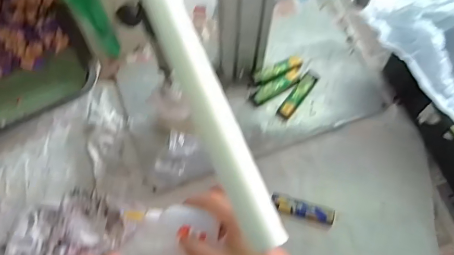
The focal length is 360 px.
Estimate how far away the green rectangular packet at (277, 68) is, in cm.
53.3
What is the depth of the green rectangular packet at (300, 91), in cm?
52.0
